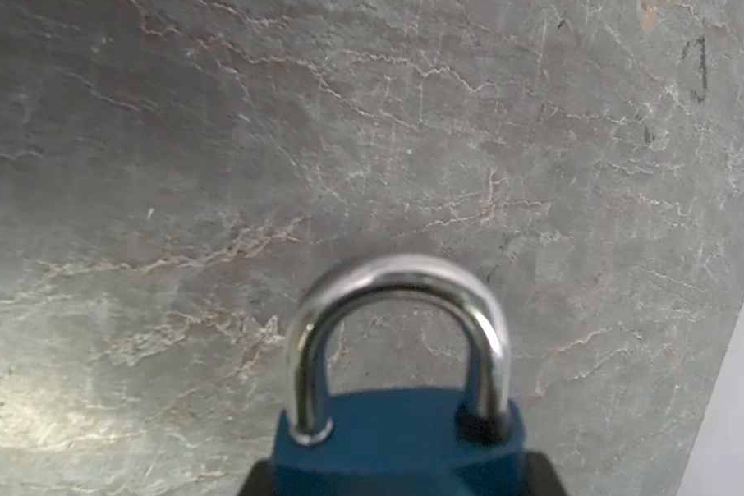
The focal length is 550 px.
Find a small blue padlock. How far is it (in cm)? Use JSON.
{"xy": [396, 464], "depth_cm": 8.0}
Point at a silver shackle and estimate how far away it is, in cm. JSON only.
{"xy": [396, 276], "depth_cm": 7.9}
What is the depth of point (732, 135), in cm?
40.3
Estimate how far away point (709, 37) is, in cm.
34.9
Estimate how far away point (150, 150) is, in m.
0.151
